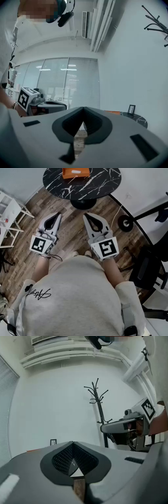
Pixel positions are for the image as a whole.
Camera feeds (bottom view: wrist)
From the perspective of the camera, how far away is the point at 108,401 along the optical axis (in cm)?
113.5

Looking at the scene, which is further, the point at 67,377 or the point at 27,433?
the point at 67,377

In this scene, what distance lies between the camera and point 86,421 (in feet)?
3.340

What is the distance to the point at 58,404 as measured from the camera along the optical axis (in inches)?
39.26

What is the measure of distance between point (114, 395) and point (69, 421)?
44.10 inches

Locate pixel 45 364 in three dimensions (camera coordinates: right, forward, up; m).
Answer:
(-1.170, 1.111, 1.776)

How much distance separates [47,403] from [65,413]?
0.434m

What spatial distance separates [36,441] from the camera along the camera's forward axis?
851mm

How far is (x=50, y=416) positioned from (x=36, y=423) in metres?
0.343

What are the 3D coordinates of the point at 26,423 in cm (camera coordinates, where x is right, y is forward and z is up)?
(-119.5, 85.8, -9.6)

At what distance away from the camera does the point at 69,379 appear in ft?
3.624

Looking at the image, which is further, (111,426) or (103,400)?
(103,400)

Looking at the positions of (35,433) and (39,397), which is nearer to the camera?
(35,433)

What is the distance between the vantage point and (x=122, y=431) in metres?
0.146

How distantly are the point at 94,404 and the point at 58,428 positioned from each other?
81.1 centimetres

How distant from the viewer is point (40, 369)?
41.92 inches

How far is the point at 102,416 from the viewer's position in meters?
0.859
